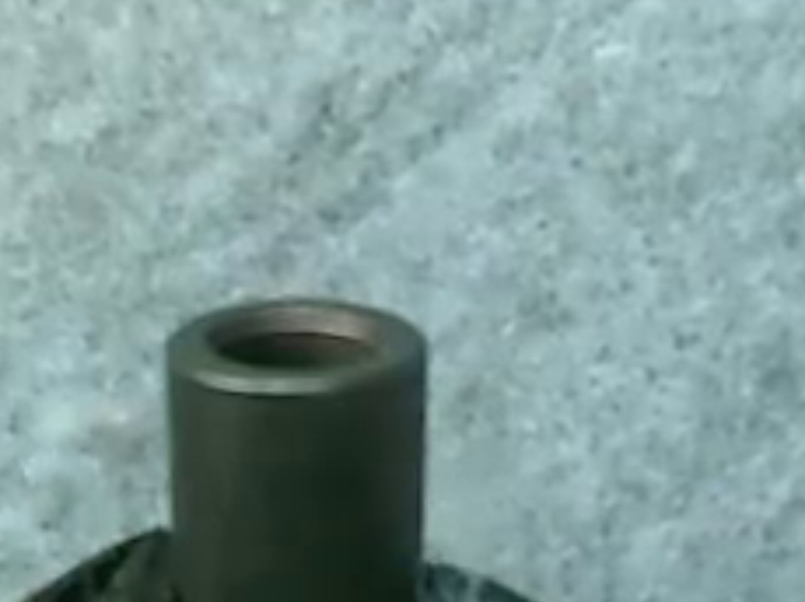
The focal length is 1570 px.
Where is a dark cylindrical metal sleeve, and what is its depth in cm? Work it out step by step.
Location: (295, 397)
Edges: (173, 567), (418, 567)
Size in pixels = 418 - 173 = 245 px
Real size ≈ 1.7 cm
Distance = focal length * real size / size in pixels = 1570 * 1.7 / 245 = 10.9 cm
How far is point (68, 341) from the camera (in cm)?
16.9
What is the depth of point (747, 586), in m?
0.152
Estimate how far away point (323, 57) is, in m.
0.166
